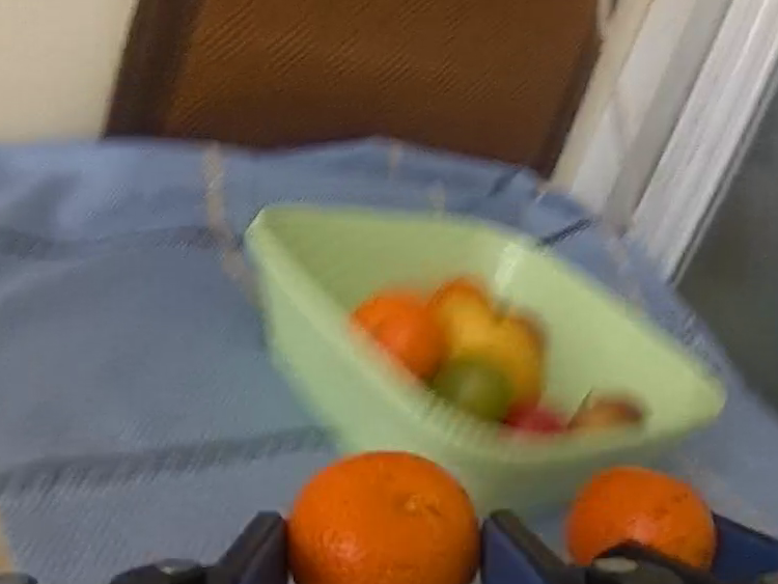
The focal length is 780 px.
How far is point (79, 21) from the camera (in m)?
0.38
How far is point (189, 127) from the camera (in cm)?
43.7
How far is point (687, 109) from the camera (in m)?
0.60
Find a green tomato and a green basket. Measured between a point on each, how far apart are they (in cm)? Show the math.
Green tomato: at (471, 383), depth ≈ 25.1 cm
Green basket: at (367, 239), depth ≈ 36.3 cm
Offset across the image ≈ 7.4 cm
Depth offset = 36.3 - 25.1 = 11.2 cm
Distance = √(offset across the image² + depth offset²) = √(7.4² + 11.2²) = 13.4 cm
